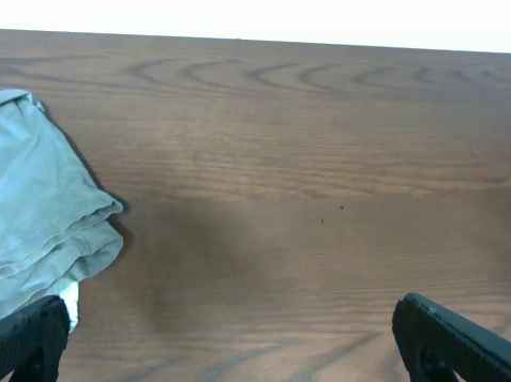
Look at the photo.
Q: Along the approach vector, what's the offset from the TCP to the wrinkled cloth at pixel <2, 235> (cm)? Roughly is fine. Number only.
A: 20
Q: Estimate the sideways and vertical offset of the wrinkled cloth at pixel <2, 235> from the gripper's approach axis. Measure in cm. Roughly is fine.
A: 22 to the left, 11 down
